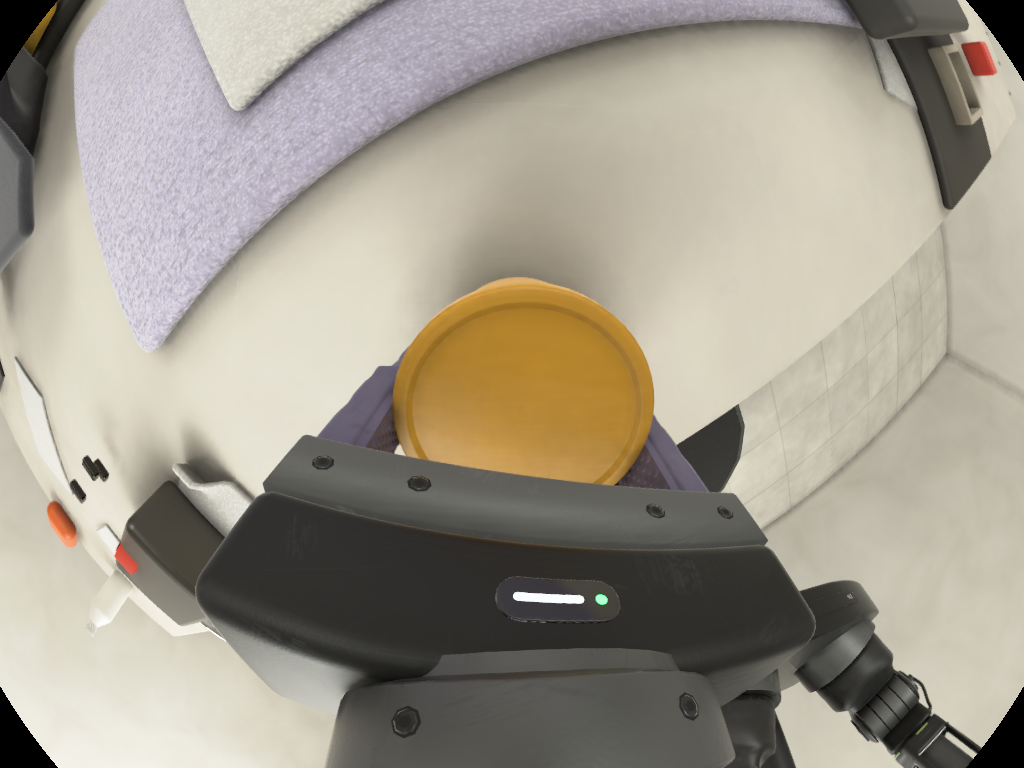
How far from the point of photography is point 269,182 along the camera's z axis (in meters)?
0.14

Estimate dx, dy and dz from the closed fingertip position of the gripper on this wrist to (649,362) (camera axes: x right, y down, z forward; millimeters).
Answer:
(86, -12, 30)

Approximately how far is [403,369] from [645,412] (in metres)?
0.08

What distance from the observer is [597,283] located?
7.71 inches

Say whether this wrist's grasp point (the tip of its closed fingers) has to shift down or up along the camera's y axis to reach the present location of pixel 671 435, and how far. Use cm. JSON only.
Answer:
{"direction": "down", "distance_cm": 3.8}

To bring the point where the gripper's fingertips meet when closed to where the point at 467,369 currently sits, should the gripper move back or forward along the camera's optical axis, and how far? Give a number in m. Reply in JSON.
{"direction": "back", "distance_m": 0.074}

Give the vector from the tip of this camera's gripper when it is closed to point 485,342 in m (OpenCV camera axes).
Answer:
(-0.009, -0.011, -0.077)

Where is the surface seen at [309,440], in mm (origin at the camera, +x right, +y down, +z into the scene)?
(-45, 13, 70)

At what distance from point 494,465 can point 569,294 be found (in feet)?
0.21

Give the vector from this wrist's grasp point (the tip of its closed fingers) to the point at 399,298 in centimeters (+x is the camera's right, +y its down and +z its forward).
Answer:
(-6.6, -4.8, 1.2)

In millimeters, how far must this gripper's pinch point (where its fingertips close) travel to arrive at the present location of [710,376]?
139

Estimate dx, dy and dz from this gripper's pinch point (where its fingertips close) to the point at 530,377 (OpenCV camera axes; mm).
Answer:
(5, -1, -72)

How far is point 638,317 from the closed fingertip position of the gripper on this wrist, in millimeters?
86

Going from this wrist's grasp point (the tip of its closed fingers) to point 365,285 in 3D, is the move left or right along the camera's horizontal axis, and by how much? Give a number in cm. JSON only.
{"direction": "left", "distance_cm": 8.7}

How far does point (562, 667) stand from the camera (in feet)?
0.11

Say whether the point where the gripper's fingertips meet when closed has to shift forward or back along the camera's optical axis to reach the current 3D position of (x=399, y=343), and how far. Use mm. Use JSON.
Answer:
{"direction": "forward", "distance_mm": 23}

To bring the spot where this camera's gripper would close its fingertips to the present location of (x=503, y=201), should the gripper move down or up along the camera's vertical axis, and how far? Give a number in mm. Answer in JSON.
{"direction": "up", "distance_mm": 98}

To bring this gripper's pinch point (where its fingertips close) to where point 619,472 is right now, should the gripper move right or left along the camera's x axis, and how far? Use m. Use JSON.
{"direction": "right", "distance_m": 0.039}

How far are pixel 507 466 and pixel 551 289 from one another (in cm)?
6.4

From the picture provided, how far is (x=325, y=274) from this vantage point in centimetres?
19.0
